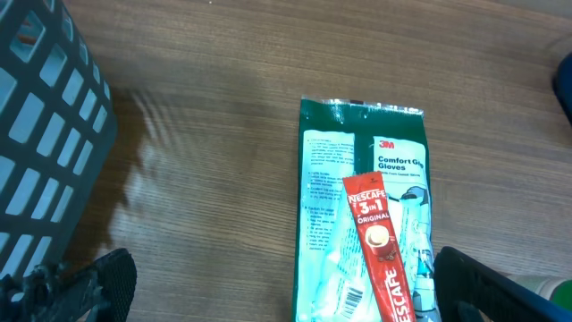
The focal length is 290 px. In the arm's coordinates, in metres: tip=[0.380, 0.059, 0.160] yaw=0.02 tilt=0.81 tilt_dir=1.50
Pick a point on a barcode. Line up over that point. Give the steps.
Barcode: at (354, 294)
Where the gripper would land: (266, 266)
Gap right in the picture ≈ 0.067 m
Gap up in the picture ≈ -0.020 m
Picture right, in the arm's axes = (cos(yaw), sin(yaw)) = (cos(0.02), sin(0.02)) = (1.000, 0.020)
Picture up, in the arm's axes = (-sin(yaw), cos(yaw)) = (-0.020, 1.000)
Move = gap right · picture right + gap up · picture up = 0.067 · (1.000, 0.020) + (-0.020) · (-0.020, 1.000) = (0.067, -0.019) m
Target = tip + move = (0.380, 0.059) + (0.067, -0.019) = (0.447, 0.040) m
Length of the move = √(0.067² + (-0.019)²) = 0.070 m
Lined up already (within 0.02 m)? 0.070 ≥ 0.02, so no
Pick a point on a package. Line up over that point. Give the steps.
Package: at (362, 138)
Where the gripper would land: (266, 266)
Gap right in the picture ≈ 0.091 m
Gap up in the picture ≈ 0.122 m
Picture right, in the arm's axes = (cos(yaw), sin(yaw)) = (cos(0.02), sin(0.02)) = (1.000, 0.020)
Picture up, in the arm's axes = (-sin(yaw), cos(yaw)) = (-0.020, 1.000)
Move = gap right · picture right + gap up · picture up = 0.091 · (1.000, 0.020) + 0.122 · (-0.020, 1.000) = (0.089, 0.124) m
Target = tip + move = (0.380, 0.059) + (0.089, 0.124) = (0.469, 0.183) m
Length of the move = √(0.089² + 0.124²) = 0.153 m
Lined up already (within 0.02 m)? 0.153 ≥ 0.02, so no
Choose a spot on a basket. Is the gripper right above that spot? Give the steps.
Basket: at (58, 123)
Where the gripper would land: (266, 266)
Gap right in the picture ≈ -0.137 m
Gap up in the picture ≈ 0.082 m
Picture right, in the arm's axes = (cos(yaw), sin(yaw)) = (cos(0.02), sin(0.02)) = (1.000, 0.020)
Picture up, in the arm's axes = (-sin(yaw), cos(yaw)) = (-0.020, 1.000)
Move = gap right · picture right + gap up · picture up = -0.137 · (1.000, 0.020) + 0.082 · (-0.020, 1.000) = (-0.139, 0.079) m
Target = tip + move = (0.380, 0.059) + (-0.139, 0.079) = (0.241, 0.138) m
Length of the move = √((-0.139)² + 0.079²) = 0.160 m
Lined up (within 0.02 m)? 0.160 ≥ 0.02, so no
